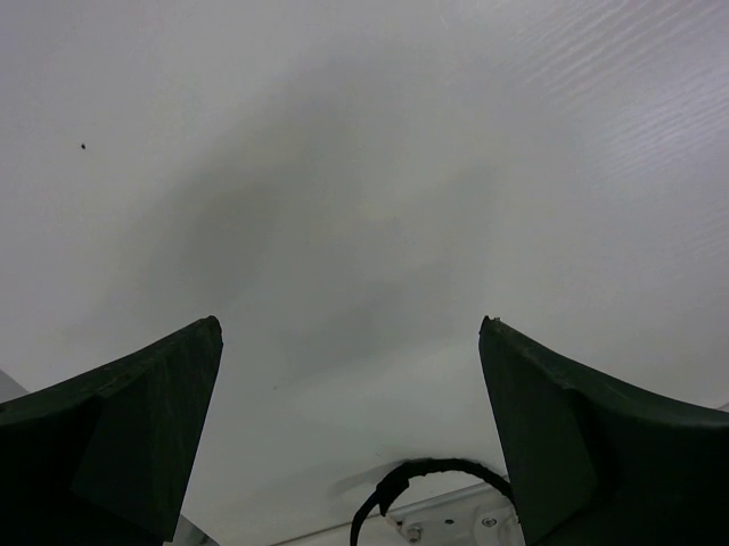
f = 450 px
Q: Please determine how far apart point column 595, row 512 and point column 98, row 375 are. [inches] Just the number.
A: 4.0
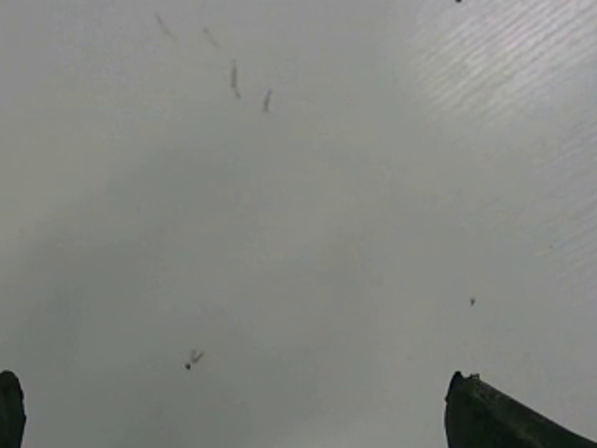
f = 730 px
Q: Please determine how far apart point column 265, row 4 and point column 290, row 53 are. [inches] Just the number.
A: 0.9
